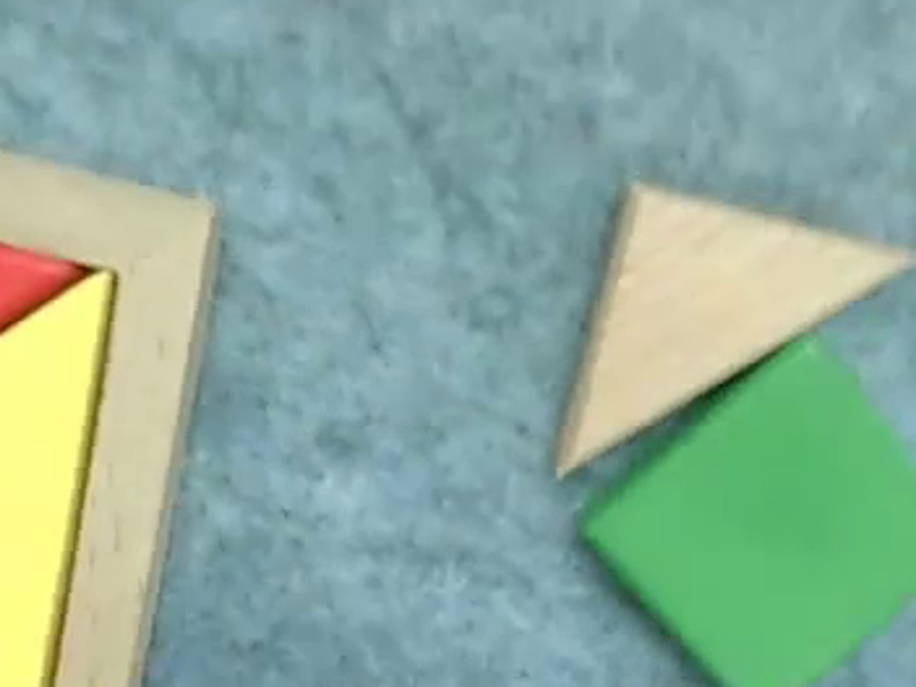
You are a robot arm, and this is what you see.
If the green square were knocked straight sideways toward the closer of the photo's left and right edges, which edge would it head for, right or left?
Right

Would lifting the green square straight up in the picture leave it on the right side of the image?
Yes

